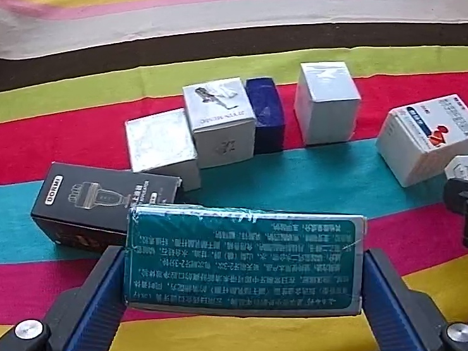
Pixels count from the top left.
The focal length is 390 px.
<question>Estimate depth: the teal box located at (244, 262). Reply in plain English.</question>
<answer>The teal box located at (244, 262) lies at roughly 10.4cm from the camera.</answer>
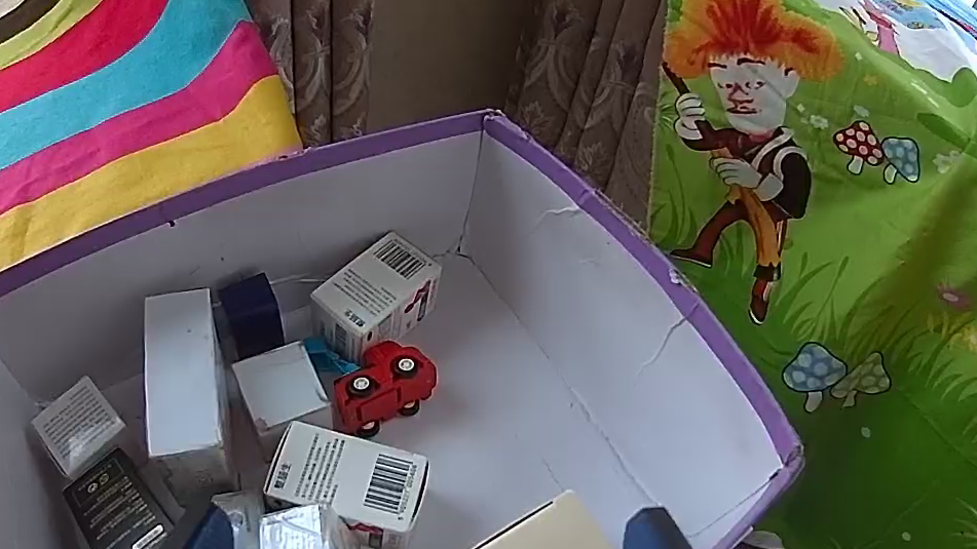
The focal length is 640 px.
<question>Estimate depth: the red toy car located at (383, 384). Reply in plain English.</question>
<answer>The red toy car located at (383, 384) lies at roughly 31.6cm from the camera.</answer>
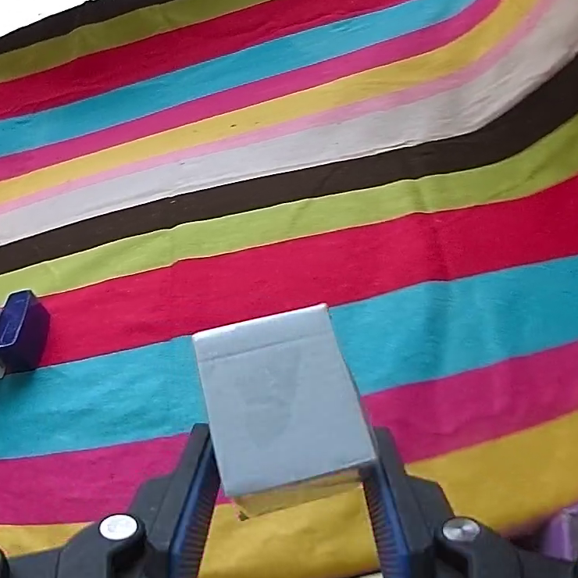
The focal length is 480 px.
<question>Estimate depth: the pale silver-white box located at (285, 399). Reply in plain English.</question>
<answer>The pale silver-white box located at (285, 399) lies at roughly 9.6cm from the camera.</answer>
